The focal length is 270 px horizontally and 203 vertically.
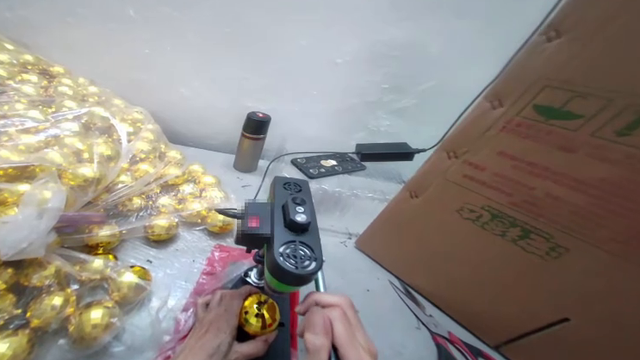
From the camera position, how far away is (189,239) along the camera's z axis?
1.542 feet

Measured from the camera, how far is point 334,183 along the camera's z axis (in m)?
0.551

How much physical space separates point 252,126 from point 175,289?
0.427 meters

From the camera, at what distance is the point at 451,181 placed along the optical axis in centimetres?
43.7

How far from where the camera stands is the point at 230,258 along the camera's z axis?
45.8 cm

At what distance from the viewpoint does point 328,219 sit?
64.5cm

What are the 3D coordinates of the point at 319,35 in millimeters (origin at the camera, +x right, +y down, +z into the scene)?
(5, -427, 560)

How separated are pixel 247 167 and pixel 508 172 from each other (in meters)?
0.502

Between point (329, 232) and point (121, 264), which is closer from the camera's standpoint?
point (121, 264)

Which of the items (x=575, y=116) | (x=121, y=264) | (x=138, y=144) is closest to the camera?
(x=575, y=116)

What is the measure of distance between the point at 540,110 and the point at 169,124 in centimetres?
80.5

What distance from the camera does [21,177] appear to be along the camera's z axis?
0.294 meters

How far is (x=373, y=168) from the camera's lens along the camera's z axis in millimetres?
806

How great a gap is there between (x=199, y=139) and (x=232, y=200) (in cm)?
38.7

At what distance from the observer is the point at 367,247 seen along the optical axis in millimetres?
576

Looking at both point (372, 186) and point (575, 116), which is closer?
point (575, 116)

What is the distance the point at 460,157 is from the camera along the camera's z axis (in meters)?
0.415

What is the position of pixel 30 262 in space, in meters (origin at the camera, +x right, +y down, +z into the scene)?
(-0.383, 0.151, 0.308)

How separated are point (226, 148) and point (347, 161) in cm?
39.7

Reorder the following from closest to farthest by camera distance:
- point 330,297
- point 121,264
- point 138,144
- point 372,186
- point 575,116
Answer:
point 330,297
point 575,116
point 121,264
point 138,144
point 372,186

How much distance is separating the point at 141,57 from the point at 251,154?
17.17 inches

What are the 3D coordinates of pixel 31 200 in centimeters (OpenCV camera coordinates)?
(-28.9, 3.3, 22.2)

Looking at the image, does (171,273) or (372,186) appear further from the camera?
(372,186)
